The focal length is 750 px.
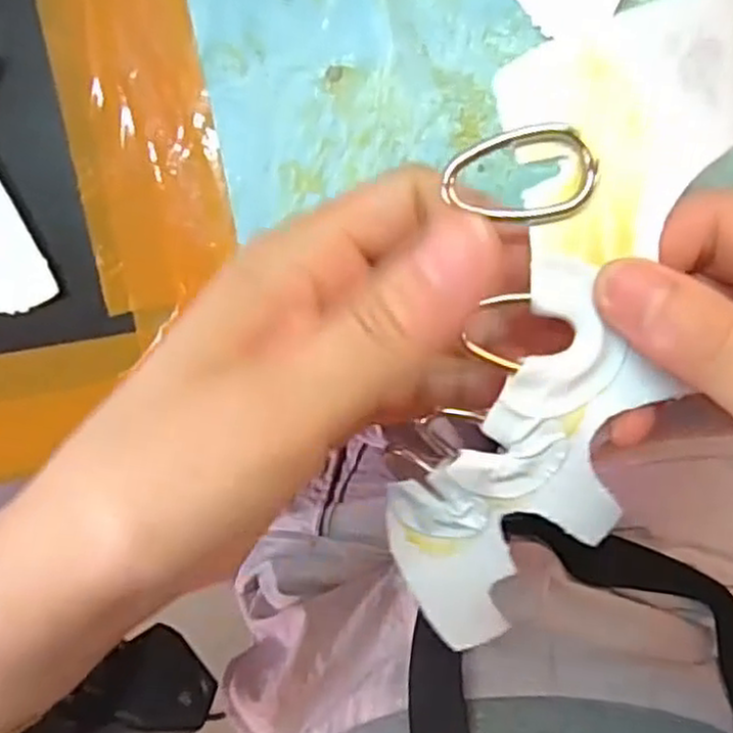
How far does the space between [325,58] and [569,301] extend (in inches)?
5.33

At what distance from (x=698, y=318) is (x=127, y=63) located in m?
0.205

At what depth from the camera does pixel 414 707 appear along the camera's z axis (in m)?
0.347

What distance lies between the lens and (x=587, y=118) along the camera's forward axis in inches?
6.25

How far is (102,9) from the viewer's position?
0.858 ft

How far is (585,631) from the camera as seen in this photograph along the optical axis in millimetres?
360

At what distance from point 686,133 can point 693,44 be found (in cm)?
2.0

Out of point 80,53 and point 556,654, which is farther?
point 556,654

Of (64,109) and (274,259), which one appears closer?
(274,259)

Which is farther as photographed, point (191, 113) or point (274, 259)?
point (191, 113)

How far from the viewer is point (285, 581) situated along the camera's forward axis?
429mm

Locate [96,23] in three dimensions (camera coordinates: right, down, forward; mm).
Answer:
(-87, -113, 263)

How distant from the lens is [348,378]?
0.142 m

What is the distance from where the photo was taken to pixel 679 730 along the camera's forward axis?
0.330 metres

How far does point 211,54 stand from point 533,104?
5.51 inches

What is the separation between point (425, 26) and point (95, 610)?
195 mm

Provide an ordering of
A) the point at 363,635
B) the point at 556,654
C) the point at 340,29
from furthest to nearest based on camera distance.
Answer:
the point at 363,635, the point at 556,654, the point at 340,29

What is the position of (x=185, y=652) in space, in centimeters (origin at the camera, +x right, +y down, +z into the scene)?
(-5.9, 9.6, 25.8)

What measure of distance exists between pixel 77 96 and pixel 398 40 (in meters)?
0.110

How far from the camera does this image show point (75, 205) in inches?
10.79

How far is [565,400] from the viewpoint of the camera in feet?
0.569

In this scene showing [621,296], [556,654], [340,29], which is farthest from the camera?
[556,654]

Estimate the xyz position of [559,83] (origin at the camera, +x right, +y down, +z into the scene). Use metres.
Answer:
(0.042, -0.061, 0.158)
